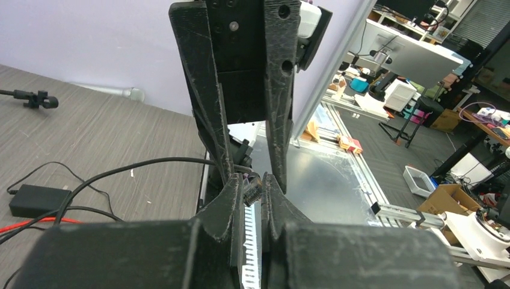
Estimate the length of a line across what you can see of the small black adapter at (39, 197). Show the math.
Physical size ≈ 4.9 cm
Edges: (37, 216), (41, 187)
Size in the image = √((41 − 37)² + (216 − 187)²) = 29 px
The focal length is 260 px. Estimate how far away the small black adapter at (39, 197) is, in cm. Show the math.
Distance from the camera = focal length × physical size / size in the image = 260 × 4.9 / 29 = 43.9 cm
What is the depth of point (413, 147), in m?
3.674
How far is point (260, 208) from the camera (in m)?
0.619
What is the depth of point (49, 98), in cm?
59.1
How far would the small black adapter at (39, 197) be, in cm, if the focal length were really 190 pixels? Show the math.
Distance from the camera = focal length × physical size / size in the image = 190 × 4.9 / 29 = 32.1 cm
